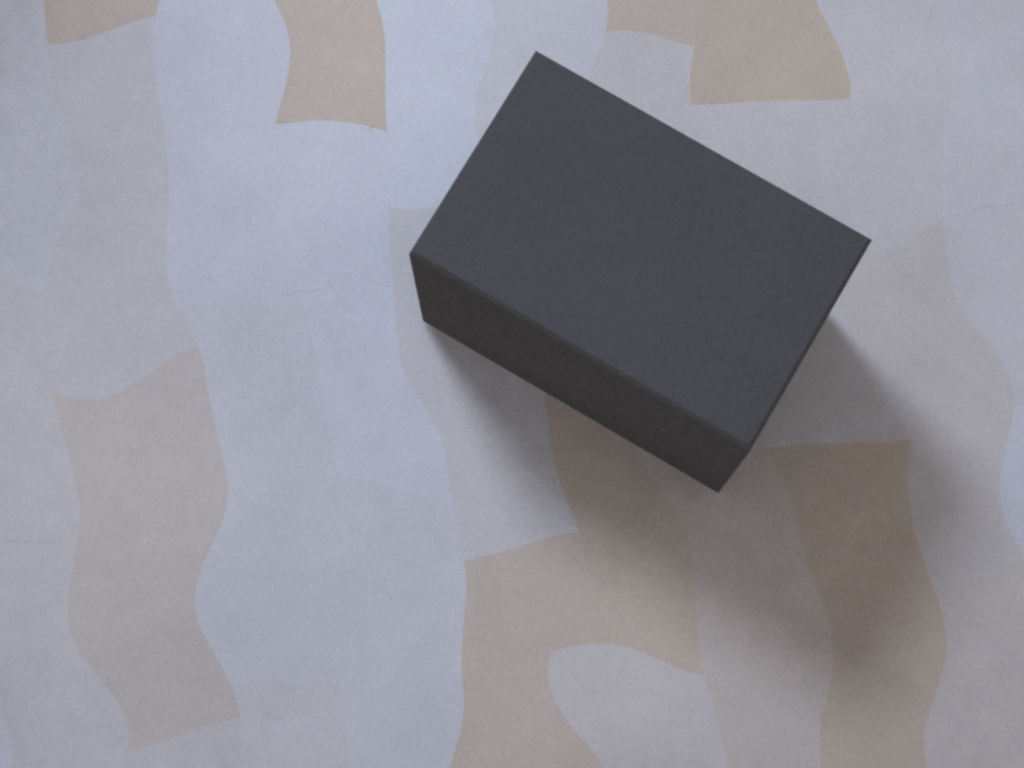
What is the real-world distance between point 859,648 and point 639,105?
0.425 feet

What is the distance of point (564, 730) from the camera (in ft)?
1.343

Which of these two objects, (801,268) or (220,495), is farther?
(220,495)

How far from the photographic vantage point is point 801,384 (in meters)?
0.424

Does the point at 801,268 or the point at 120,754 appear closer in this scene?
the point at 801,268

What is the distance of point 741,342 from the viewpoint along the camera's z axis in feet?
1.198

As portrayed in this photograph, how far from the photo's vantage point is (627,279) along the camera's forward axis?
367 mm

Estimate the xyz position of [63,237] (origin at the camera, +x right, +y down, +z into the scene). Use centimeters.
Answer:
(-10.0, -3.3, 43.0)

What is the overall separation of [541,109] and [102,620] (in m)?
0.145

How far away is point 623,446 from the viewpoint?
1.381 feet

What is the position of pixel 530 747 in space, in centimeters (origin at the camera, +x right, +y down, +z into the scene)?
(0.4, 7.7, 40.9)

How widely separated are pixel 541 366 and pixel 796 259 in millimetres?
60

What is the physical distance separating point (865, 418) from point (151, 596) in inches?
6.27

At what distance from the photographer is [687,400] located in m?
0.363

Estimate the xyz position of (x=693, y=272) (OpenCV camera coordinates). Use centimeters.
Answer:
(3.5, -2.1, 36.8)

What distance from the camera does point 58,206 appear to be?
0.432 meters

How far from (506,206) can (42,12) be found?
137 millimetres

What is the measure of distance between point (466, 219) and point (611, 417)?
0.200ft

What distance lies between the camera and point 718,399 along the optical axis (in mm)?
363

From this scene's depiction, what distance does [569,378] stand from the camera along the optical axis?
394 mm

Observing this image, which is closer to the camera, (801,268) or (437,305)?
(801,268)
